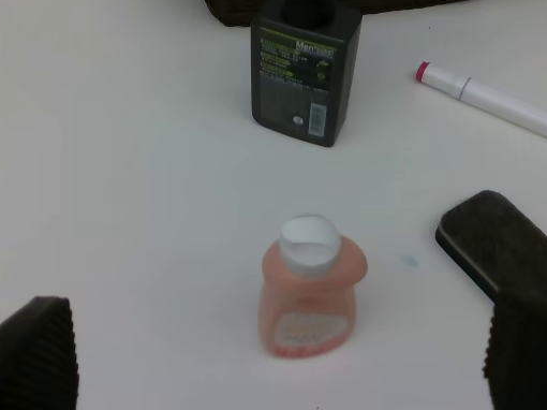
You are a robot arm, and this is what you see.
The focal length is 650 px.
How much lateral travel brings the tool tip in line with the pink bottle @ (308, 287), in cm? Positive means right.
1.9
The pink bottle @ (308, 287): still ahead of the fingertips after they advance 10 centimetres in the direction they face? (yes/no)
yes
